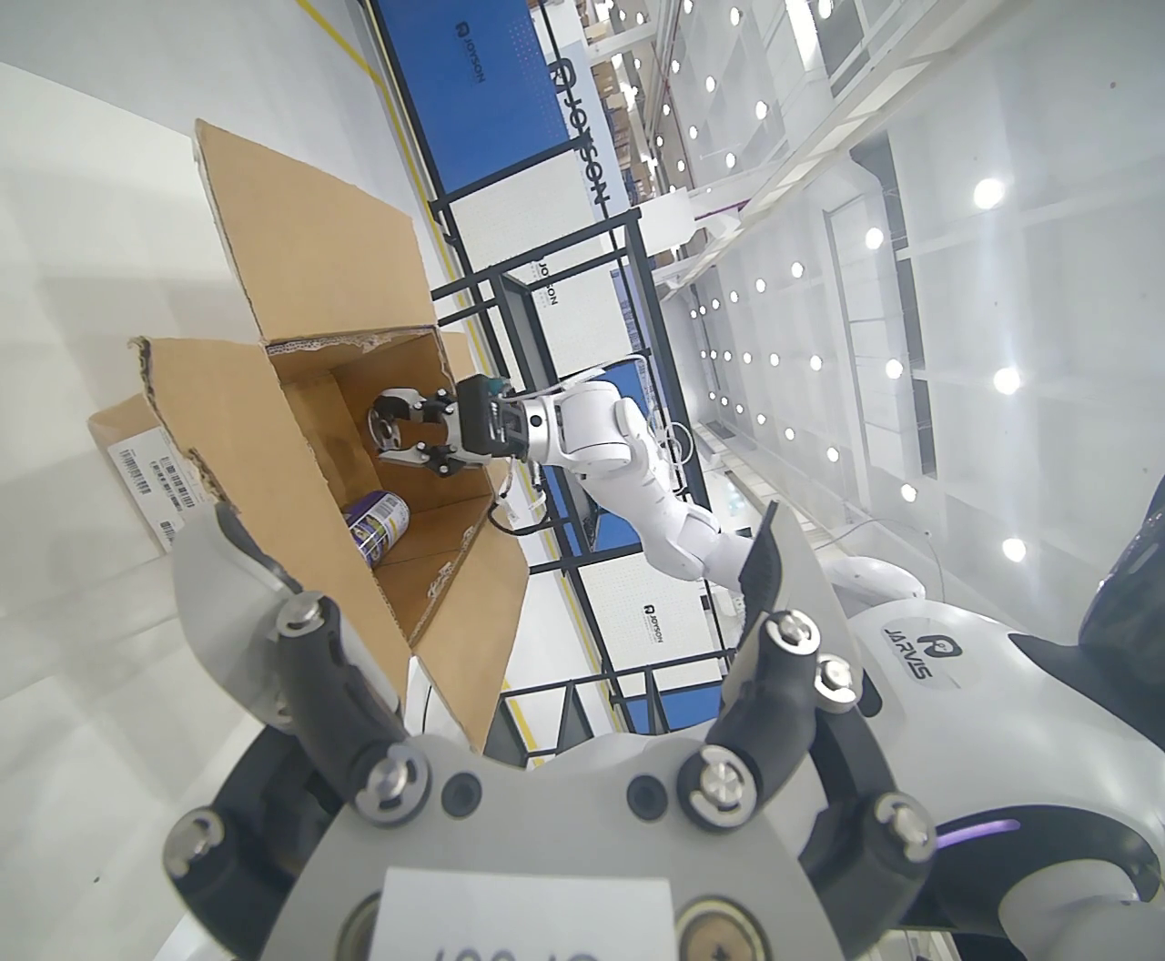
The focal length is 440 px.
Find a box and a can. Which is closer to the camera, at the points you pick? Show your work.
Box: at (268, 421), depth ≈ 22.3 cm
Can: at (378, 519), depth ≈ 47.8 cm
Depths: 22.3 < 47.8
Closer: box
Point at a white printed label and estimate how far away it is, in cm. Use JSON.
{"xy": [164, 485], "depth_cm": 29.2}
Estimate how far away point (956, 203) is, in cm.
341.6
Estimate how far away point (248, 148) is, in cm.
24.8
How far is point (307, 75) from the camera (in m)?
1.85
